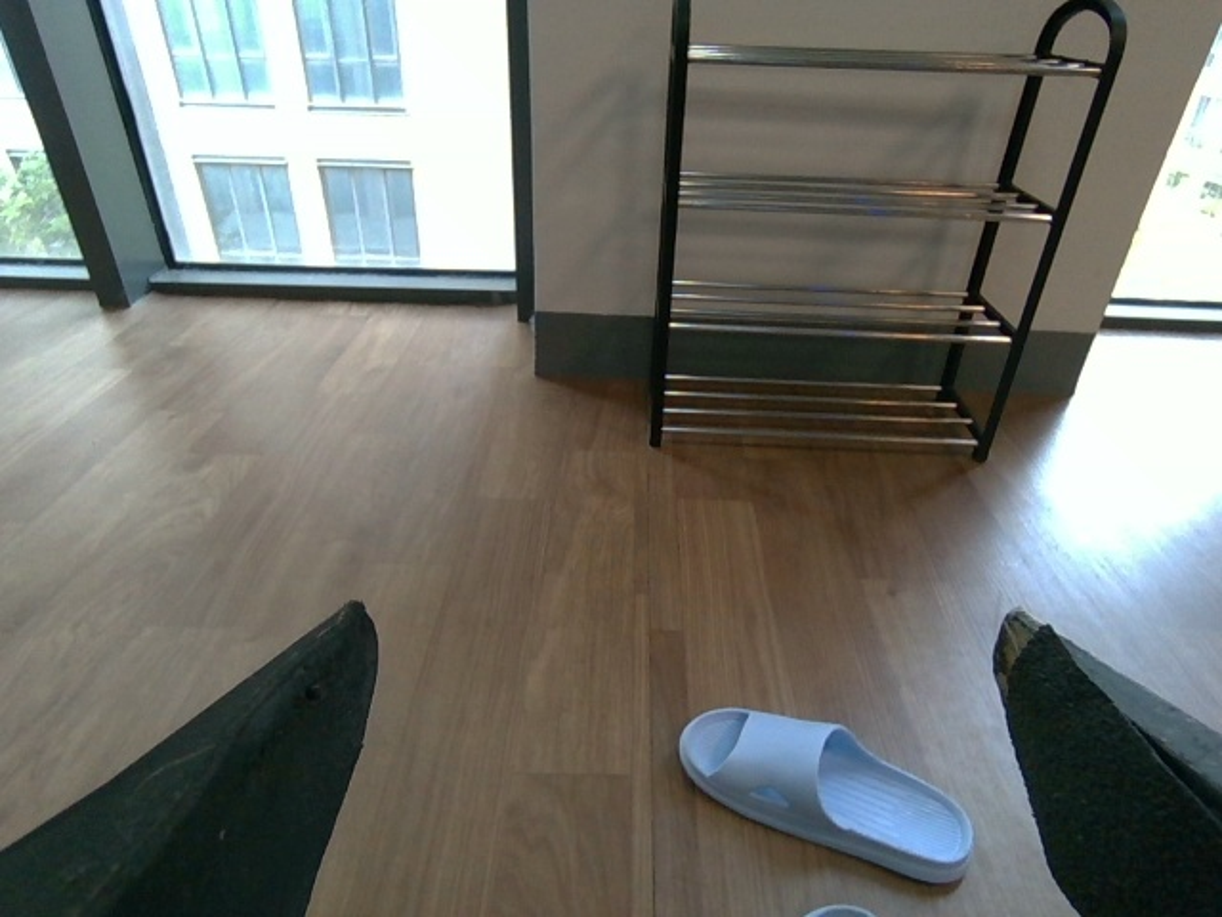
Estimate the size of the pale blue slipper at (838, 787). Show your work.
Real size ≈ 23.3 cm
Edge pixels: (684, 732), (972, 836)
Apparent size = √((972 − 684)² + (836 − 732)²) = 306 px
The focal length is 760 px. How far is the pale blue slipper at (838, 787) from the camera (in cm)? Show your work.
Distance from the camera = focal length × real size / apparent size = 760 × 23.3 / 306 = 57.9 cm
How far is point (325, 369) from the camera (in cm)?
138.0
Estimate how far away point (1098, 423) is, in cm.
119.7
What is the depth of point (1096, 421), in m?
1.204
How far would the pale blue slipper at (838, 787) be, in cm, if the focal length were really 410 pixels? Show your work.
Distance from the camera = focal length × real size / apparent size = 410 × 23.3 / 306 = 31.2 cm
